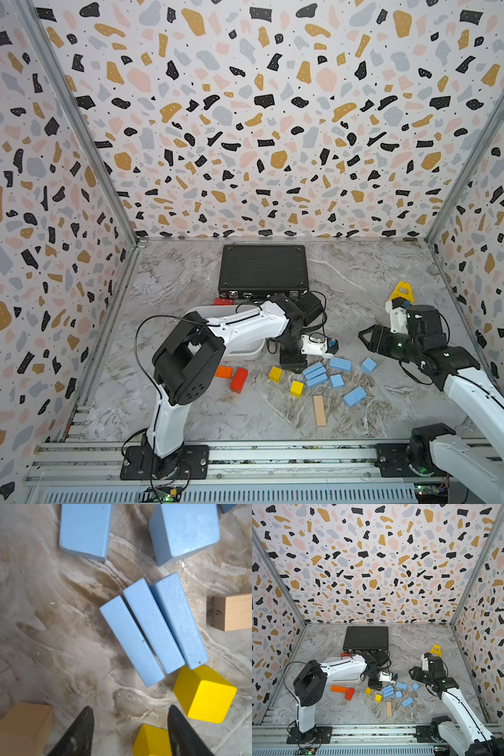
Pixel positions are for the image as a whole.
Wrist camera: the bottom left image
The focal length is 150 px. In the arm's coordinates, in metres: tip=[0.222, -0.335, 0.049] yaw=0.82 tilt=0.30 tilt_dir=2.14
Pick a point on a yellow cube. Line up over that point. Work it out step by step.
Yellow cube: pixel (206, 693)
Spot straight below the gripper: (128, 682)
Error right in the image ≈ 0.052 m
Error up in the image ≈ 0.006 m, after correcting for the viewing angle (in raw pixels, the point is below the landing spot)
Image right, in the arm's axes = (cos(yaw), sin(yaw)) = (cos(0.82), sin(0.82)) = (0.682, 0.731)
Image up, in the arm's axes = (-sin(yaw), cos(yaw)) = (-0.731, 0.682)
Move = error right * image right + error up * image up = 0.052 * (0.682, 0.731) + 0.006 * (-0.731, 0.682) = (0.031, 0.042) m
Target = tip + move = (0.222, -0.335) + (0.031, 0.042) = (0.253, -0.293) m
Length of the move = sqrt(0.031^2 + 0.042^2) = 0.052 m
Already lined up (within 0.02 m)? 0.052 >= 0.02, so no
